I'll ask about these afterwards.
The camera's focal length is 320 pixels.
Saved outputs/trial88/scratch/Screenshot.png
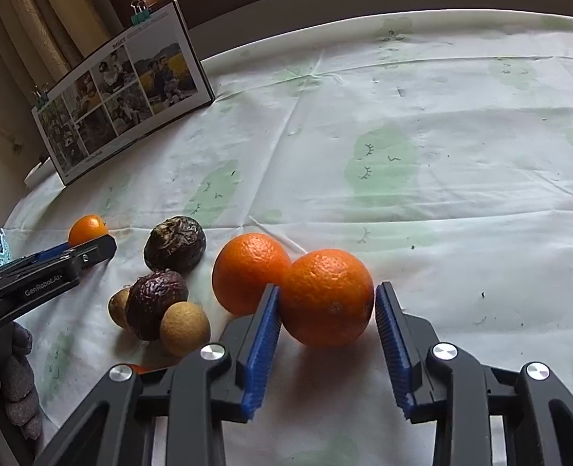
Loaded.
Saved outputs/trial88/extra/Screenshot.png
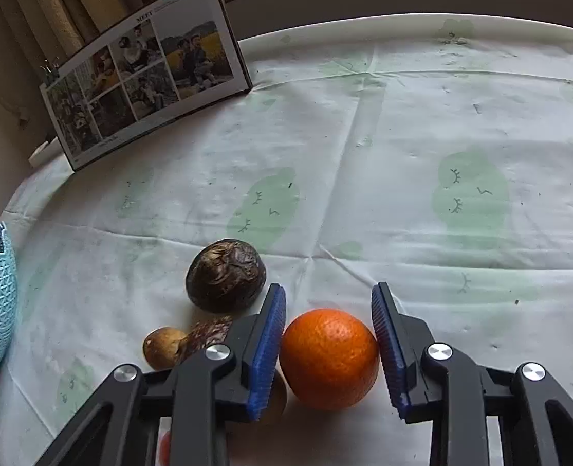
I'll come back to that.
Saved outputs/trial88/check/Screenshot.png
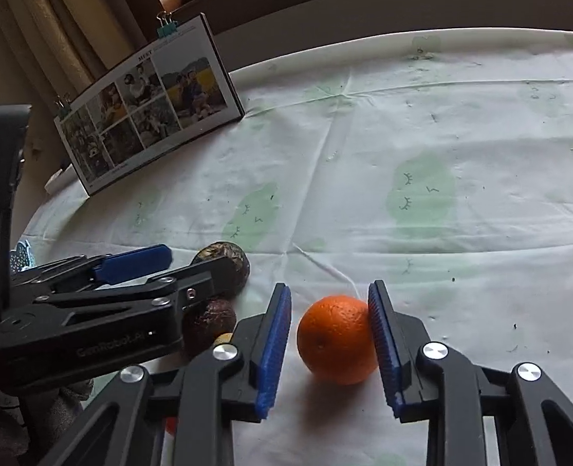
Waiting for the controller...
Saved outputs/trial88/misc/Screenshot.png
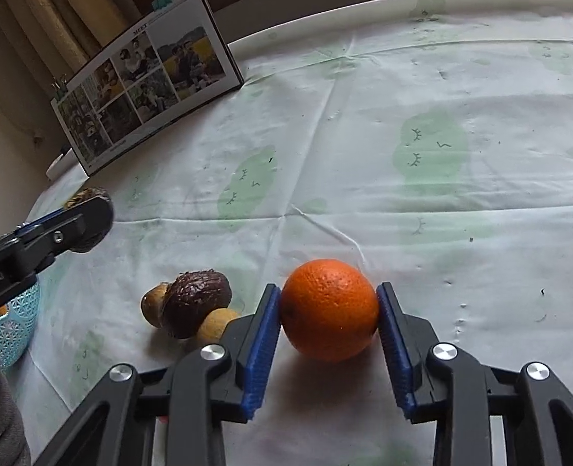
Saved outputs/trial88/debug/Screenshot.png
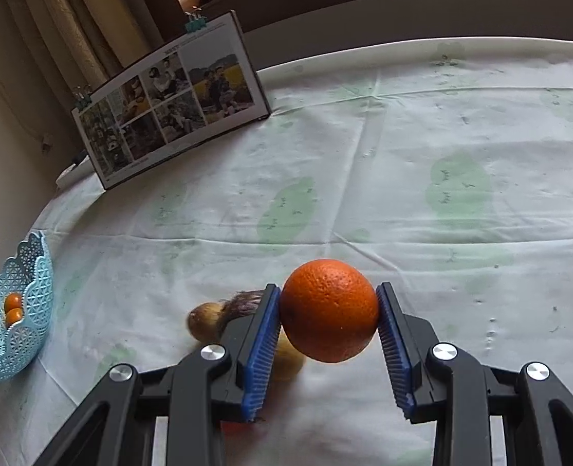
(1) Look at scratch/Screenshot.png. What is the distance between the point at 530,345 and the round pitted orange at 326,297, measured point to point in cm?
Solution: 8.4
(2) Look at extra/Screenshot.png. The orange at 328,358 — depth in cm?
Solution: 9.6
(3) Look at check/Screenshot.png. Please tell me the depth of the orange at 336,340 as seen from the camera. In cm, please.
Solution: 11.4
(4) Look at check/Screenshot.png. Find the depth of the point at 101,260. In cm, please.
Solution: 18.1
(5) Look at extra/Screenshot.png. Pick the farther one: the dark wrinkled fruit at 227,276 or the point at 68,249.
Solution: point at 68,249
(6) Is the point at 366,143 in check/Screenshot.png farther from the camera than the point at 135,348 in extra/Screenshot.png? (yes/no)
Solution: yes
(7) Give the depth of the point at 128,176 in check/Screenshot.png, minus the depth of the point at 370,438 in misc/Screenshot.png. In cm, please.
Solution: 31.4
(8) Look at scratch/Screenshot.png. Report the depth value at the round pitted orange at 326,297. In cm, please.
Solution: 10.6
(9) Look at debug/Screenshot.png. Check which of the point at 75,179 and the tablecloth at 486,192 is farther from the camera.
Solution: point at 75,179
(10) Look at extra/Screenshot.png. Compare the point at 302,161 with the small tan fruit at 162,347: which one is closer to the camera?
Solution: small tan fruit at 162,347
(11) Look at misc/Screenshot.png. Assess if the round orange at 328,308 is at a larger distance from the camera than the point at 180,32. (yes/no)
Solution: no
